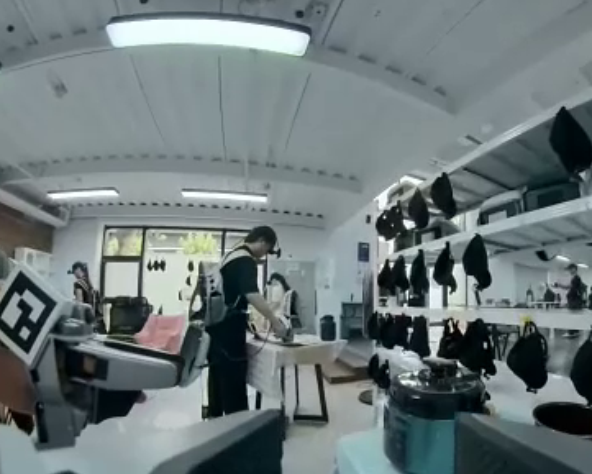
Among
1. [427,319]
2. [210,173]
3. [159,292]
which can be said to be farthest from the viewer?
[159,292]

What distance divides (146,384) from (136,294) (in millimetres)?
5830

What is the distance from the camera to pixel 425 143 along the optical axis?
2347 mm

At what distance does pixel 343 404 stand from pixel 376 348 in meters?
0.87

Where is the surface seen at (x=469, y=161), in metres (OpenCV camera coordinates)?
(0.895, -0.458, 1.132)

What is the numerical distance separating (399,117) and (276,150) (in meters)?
1.52

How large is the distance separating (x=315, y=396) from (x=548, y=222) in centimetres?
261.5

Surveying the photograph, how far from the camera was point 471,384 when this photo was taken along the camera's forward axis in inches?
15.68

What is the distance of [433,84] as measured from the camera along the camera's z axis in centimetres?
183.6

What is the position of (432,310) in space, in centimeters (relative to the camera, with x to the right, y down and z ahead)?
(78.8, 41.4, 124.7)

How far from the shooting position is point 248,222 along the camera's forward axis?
17.508 feet

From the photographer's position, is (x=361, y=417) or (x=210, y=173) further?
(x=210, y=173)

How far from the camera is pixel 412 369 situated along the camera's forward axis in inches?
51.26

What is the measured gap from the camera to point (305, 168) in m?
3.58

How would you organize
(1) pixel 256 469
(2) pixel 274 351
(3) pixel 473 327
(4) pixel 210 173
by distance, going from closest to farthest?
(1) pixel 256 469 → (3) pixel 473 327 → (2) pixel 274 351 → (4) pixel 210 173

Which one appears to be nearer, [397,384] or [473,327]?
[397,384]

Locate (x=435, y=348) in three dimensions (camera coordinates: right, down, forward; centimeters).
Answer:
(87.0, 69.3, 128.3)

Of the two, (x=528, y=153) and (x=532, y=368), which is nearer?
(x=532, y=368)

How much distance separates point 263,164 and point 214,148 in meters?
0.69

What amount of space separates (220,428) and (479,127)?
251.3cm

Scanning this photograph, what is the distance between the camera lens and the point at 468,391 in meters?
0.38

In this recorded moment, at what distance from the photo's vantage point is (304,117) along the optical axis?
8.371 ft

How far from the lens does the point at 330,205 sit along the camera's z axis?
4861 mm
